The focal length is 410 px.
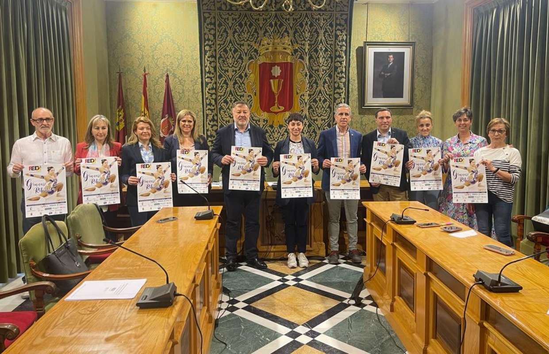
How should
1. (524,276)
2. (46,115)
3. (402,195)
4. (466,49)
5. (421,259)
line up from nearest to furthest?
(524,276), (421,259), (46,115), (402,195), (466,49)

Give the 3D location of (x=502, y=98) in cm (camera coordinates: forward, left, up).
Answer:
(459, -258, 89)

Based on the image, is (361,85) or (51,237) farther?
(361,85)

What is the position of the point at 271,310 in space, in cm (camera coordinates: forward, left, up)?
(328, 2, -108)

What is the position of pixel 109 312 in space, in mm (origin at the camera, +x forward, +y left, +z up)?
(1476, 603, -492)

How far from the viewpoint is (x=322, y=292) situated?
3.65 meters

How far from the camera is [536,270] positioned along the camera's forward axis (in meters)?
1.86

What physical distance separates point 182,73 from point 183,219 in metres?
3.24

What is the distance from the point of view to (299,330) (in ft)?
9.63

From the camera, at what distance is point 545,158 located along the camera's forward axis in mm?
4000

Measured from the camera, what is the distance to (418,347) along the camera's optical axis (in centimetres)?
234

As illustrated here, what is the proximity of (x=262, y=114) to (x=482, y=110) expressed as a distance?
2756 millimetres

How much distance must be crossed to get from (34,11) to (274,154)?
9.48 feet

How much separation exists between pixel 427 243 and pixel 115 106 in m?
4.74

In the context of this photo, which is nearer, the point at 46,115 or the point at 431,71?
the point at 46,115

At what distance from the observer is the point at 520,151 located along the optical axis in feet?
14.1

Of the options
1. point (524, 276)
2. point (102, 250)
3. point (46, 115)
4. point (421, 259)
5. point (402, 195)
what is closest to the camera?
point (524, 276)

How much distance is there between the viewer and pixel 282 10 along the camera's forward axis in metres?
5.33

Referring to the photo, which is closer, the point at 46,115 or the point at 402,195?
the point at 46,115

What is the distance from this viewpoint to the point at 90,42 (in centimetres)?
510

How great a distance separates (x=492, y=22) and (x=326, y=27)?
77.2 inches

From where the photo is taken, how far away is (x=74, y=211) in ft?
9.82

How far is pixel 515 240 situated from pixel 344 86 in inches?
108
